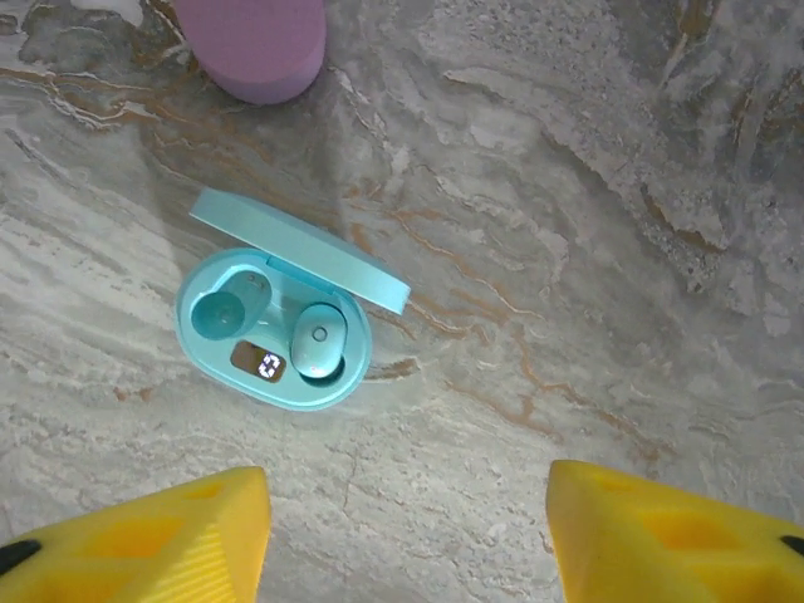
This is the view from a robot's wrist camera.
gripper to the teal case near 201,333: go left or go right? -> left
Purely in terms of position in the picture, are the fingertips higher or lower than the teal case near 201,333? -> lower
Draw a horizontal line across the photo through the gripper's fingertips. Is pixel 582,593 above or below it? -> below
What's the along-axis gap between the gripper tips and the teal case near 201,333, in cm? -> 5.6 centimeters
